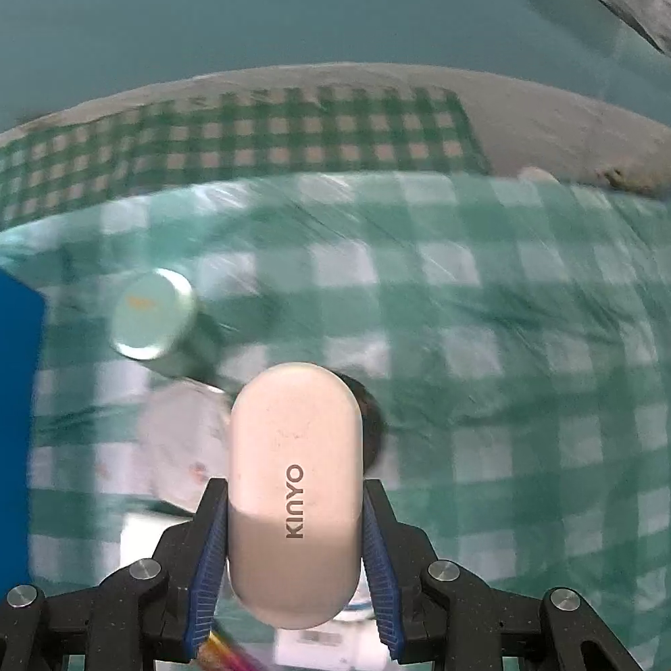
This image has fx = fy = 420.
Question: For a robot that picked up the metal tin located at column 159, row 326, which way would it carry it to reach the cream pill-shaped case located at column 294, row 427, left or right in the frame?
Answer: right

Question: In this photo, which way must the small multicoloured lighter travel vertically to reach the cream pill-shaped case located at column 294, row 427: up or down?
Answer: up

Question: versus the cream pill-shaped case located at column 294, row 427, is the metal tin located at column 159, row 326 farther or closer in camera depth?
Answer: farther

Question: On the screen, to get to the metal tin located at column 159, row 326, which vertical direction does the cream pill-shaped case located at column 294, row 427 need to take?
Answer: up

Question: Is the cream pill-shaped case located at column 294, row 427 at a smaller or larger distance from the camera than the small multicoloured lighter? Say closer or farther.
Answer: closer

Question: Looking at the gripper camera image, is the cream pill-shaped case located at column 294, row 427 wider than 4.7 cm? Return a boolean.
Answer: false

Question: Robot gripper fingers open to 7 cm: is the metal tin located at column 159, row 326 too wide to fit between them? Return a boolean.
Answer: false

